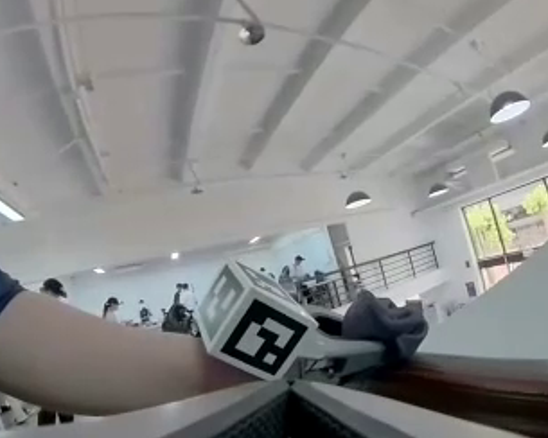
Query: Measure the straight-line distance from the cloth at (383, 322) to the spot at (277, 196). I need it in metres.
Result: 5.51
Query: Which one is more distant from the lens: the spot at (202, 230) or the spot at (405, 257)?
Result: spot at (405, 257)
